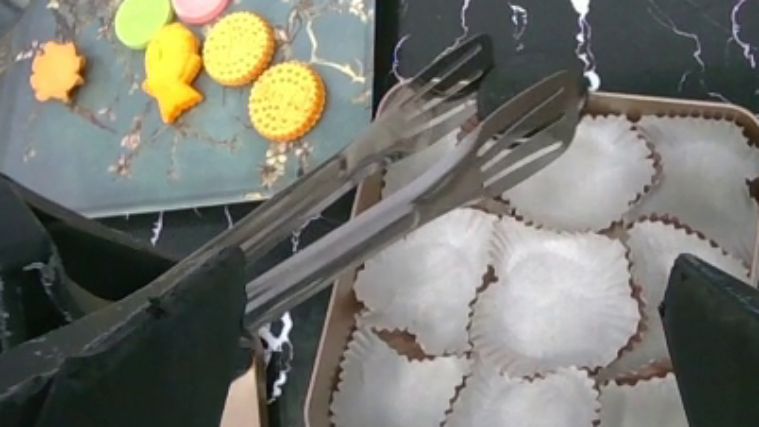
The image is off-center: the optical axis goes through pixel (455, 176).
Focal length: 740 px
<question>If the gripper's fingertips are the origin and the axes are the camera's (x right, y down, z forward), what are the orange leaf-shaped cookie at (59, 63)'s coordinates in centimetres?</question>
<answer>(-26.4, -9.5, 34.5)</answer>
